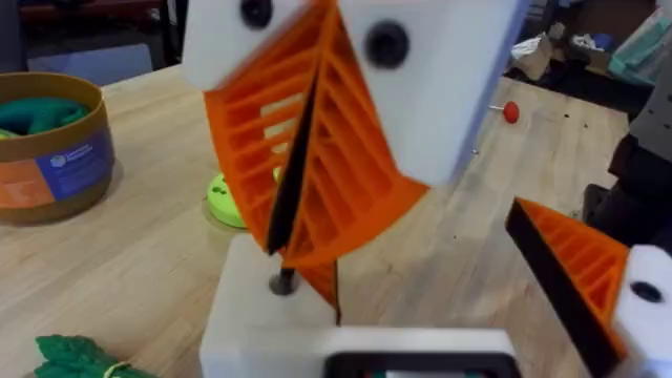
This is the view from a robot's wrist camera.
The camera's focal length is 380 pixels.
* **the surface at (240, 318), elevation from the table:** 17.4 centimeters.
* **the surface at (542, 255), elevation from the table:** 16.7 centimeters.
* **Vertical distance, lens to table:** 28.1 centimeters.
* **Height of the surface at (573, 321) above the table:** 16.6 centimeters.
